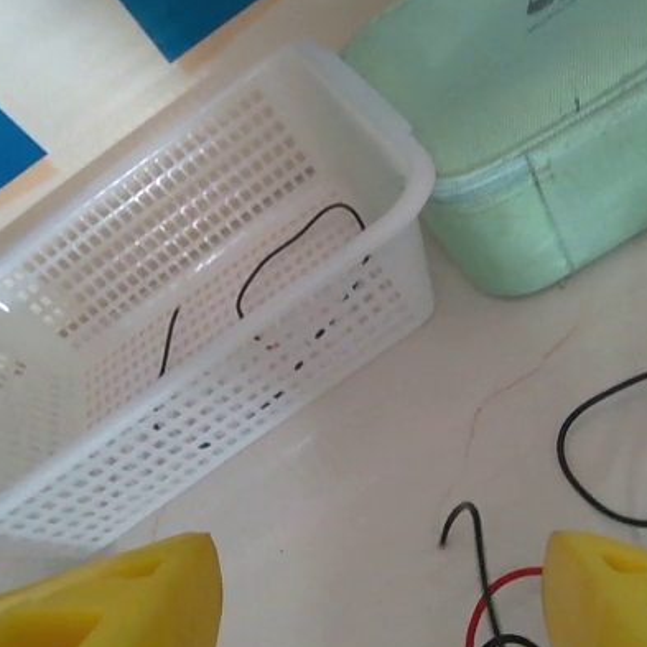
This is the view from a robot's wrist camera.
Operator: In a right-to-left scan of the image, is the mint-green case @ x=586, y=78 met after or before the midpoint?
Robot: Before.
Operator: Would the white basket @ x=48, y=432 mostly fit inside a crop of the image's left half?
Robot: Yes.
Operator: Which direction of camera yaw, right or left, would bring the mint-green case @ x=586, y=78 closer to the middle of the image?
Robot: Right.
